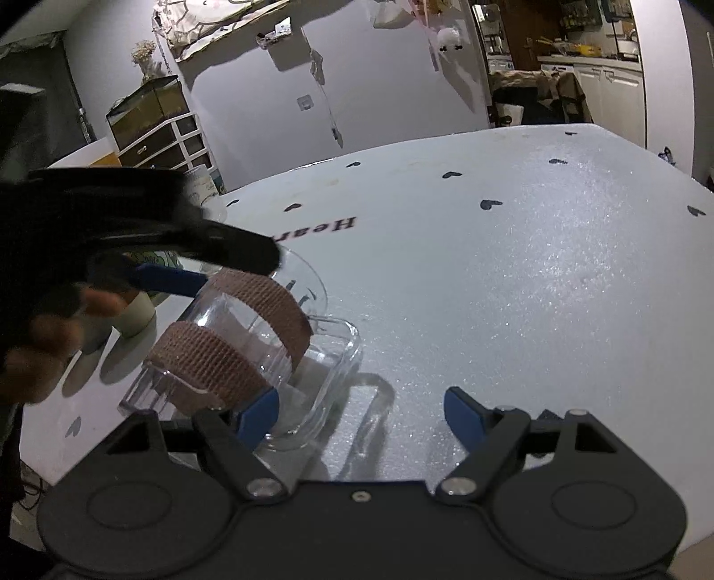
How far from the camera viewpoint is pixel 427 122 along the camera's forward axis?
1.095 m

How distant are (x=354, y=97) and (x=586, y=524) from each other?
132.1 cm

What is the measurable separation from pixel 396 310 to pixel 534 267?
0.111 meters

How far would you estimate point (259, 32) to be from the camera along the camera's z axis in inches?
34.27

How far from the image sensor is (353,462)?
0.507 feet

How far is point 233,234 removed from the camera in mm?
122

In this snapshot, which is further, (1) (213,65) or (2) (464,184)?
(1) (213,65)

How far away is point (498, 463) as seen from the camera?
0.063m

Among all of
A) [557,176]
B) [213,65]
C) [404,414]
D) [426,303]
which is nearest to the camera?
[404,414]

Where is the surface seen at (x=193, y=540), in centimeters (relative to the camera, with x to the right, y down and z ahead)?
(-2.8, 3.7, 3.9)

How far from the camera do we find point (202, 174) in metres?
0.322

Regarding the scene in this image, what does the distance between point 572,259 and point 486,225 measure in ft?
0.303

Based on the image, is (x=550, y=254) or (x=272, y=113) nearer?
(x=550, y=254)

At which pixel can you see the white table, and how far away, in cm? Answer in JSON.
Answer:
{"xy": [491, 277], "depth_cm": 23.3}

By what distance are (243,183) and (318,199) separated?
105.8 cm

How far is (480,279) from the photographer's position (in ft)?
0.768

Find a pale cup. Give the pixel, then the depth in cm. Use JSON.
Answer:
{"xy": [134, 312], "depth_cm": 31.2}

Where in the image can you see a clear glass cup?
[250, 344]

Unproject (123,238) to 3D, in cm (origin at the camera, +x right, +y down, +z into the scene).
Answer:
(-9.0, -2.7, 9.8)

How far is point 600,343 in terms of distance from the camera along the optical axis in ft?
0.524
